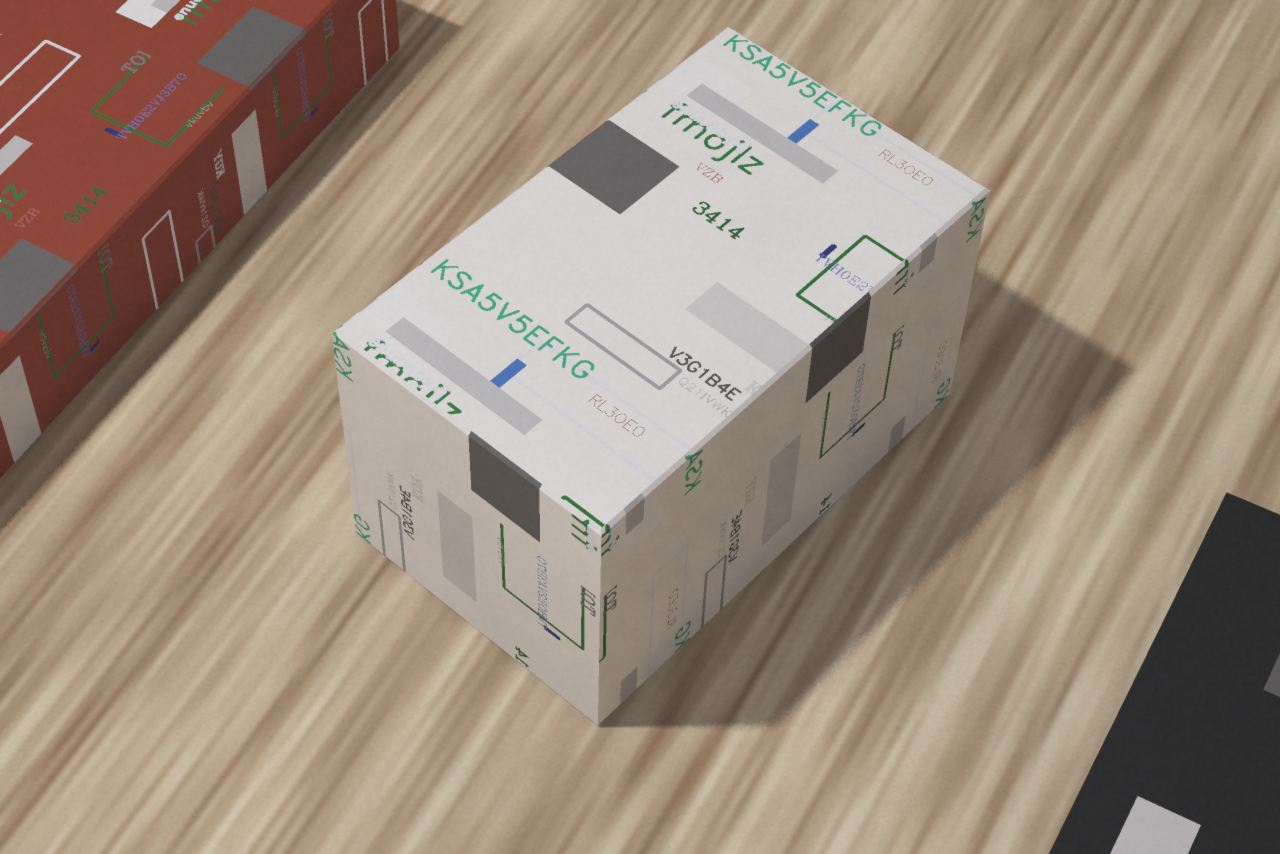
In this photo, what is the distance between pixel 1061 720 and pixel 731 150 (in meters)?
0.134

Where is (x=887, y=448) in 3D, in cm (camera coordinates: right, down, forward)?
(5.4, 0.5, 53.3)

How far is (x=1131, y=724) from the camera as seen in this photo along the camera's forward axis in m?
0.482

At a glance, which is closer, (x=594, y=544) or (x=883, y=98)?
(x=594, y=544)

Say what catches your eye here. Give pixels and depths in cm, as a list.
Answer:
- box (656, 365): 46.2 cm

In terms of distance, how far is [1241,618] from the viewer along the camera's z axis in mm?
498

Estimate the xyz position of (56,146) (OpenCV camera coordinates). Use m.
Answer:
(-0.129, -0.062, 0.538)

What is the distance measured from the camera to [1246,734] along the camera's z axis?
0.482 metres

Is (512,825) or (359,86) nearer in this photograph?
(512,825)

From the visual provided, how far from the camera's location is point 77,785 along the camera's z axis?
0.481 metres

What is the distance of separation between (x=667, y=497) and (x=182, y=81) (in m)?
0.173

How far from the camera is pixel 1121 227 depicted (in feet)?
1.897

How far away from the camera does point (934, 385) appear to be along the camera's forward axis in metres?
0.534

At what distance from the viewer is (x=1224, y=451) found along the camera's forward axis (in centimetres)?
53.8

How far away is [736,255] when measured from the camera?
0.480m

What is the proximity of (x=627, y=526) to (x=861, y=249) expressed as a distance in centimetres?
7.9

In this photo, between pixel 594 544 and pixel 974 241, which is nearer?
pixel 594 544

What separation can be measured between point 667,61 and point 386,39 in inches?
2.75
